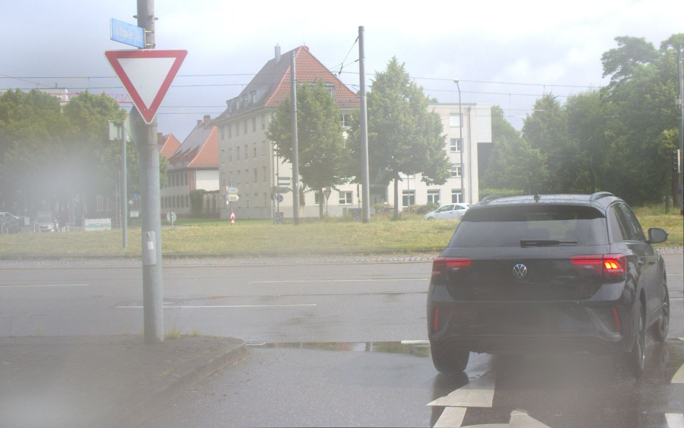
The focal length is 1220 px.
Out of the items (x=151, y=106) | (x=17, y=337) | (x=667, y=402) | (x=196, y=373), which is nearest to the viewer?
(x=667, y=402)

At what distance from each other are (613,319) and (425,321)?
4.85 ft

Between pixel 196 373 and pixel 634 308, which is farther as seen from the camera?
pixel 196 373

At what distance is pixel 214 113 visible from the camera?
1211 centimetres

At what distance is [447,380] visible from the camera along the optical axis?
10.1m

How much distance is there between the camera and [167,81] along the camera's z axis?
1207 centimetres

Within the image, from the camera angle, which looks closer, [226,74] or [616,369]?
[616,369]

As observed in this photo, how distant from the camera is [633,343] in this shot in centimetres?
938

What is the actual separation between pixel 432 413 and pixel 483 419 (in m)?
0.43

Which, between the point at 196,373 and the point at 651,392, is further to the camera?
the point at 196,373

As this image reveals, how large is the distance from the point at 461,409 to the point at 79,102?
5.26 metres

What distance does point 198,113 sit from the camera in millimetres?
12128

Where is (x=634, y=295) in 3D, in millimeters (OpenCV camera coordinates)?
(2273, 656, 9410)

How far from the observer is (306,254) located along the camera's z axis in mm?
27866

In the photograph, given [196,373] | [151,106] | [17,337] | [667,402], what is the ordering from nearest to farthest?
[667,402] → [196,373] → [151,106] → [17,337]

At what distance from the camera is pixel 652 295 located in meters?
9.36

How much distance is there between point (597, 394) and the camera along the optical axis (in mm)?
9349

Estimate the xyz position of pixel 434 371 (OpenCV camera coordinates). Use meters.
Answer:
(0.76, 1.30, 9.84)

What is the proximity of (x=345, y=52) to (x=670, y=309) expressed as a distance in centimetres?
434

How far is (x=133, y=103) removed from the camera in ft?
40.7

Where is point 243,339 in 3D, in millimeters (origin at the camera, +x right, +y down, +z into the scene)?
(-1007, 1352, 12783)

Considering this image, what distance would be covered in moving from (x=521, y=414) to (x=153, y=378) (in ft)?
9.69

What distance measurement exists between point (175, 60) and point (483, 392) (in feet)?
15.3
